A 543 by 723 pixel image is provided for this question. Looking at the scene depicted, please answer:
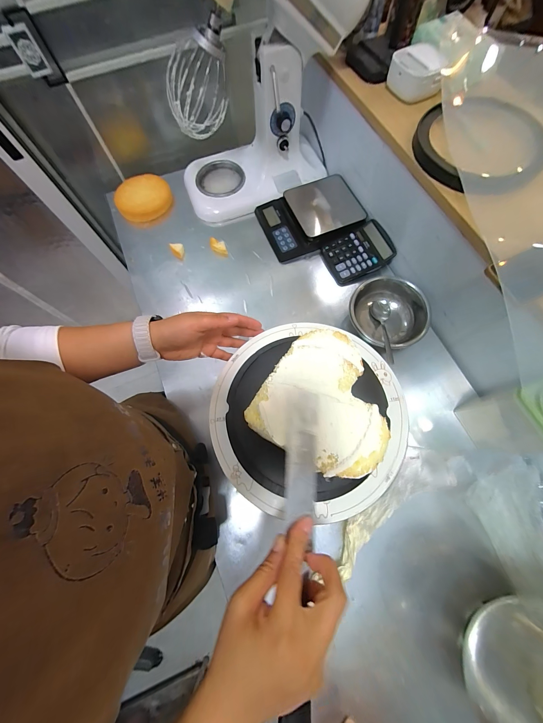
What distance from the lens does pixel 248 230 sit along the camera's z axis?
695mm

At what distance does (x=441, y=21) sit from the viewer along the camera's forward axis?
20.30 inches

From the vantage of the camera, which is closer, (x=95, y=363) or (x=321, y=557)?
(x=321, y=557)

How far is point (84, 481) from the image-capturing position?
0.603 ft

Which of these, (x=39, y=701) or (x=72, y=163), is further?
(x=72, y=163)

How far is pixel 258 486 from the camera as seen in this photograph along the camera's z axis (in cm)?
35.4

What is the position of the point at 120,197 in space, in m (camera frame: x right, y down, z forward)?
(-0.426, -0.462, 0.722)

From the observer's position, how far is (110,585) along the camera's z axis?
0.565ft

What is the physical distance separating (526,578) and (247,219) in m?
0.927

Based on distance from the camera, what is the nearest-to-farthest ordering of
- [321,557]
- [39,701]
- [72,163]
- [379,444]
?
[39,701]
[321,557]
[379,444]
[72,163]

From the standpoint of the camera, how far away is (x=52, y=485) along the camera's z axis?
6.48 inches

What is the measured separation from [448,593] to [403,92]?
0.974 meters

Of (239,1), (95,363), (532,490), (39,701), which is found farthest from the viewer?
(239,1)

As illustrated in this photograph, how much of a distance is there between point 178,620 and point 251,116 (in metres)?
1.971

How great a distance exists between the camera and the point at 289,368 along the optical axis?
1.024 feet

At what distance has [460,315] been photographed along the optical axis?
51.2cm

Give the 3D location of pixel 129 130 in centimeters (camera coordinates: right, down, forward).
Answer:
(-56.6, -92.3, 102.3)

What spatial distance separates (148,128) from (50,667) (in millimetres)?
1660

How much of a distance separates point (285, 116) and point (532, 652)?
981 mm

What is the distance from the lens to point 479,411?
1.620ft

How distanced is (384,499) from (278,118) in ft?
2.657

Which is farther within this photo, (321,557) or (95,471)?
(321,557)

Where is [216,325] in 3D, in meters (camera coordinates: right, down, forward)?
(-0.073, -0.047, 0.337)
